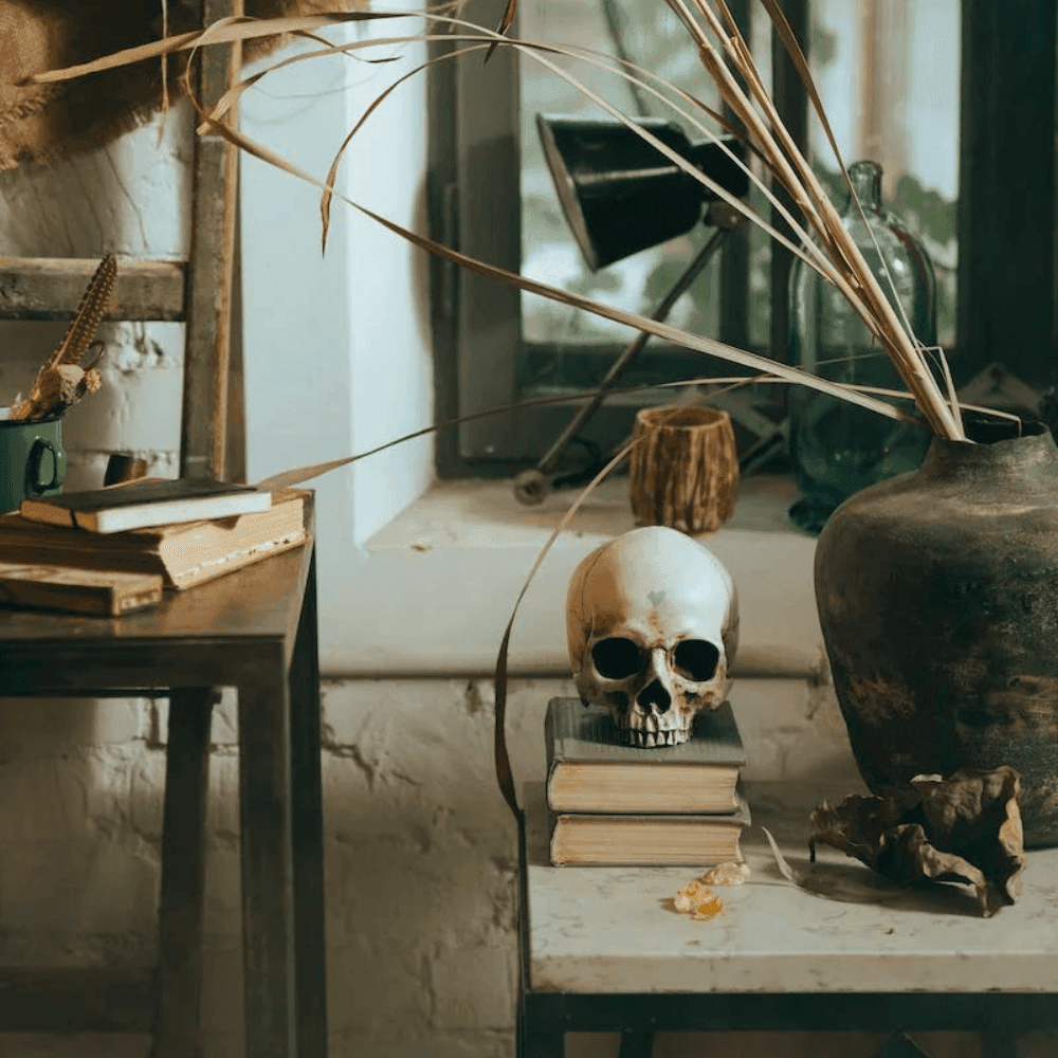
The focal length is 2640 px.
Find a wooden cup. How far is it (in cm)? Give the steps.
Position in the image: (683, 468)
Opposite edges: (680, 406), (687, 532)
Apparent span = √((687 − 680)² + (532 − 406)²) = 126 px
Real span ≈ 11.7 cm
Distance from the camera = focal length × real span / apparent span = 2640 × 11.7 / 126 = 245.1 cm
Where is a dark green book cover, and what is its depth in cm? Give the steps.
Position in the image: (639, 768)
Opposite edges: (548, 758), (739, 770)
Apparent span = √((739 − 548)² + (770 − 758)²) = 191 px
Real span ≈ 14.5 cm
Distance from the camera = focal length × real span / apparent span = 2640 × 14.5 / 191 = 200.4 cm
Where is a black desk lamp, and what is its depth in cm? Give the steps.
Position in the image: (628, 222)
Opposite edges: (540, 502), (657, 121)
Apparent span = √((657 − 540)² + (502 − 121)²) = 399 px
Real span ≈ 37.5 cm
Distance from the camera = focal length × real span / apparent span = 2640 × 37.5 / 399 = 248.1 cm
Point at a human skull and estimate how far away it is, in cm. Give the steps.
Position in the image: (653, 632)
Opposite edges: (649, 526), (657, 744)
Apparent span = √((657 − 649)² + (744 − 526)²) = 218 px
Real span ≈ 16.8 cm
Distance from the camera = focal length × real span / apparent span = 2640 × 16.8 / 218 = 203.4 cm
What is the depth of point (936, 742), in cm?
197.6
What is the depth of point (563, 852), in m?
2.018
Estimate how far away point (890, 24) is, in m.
2.567
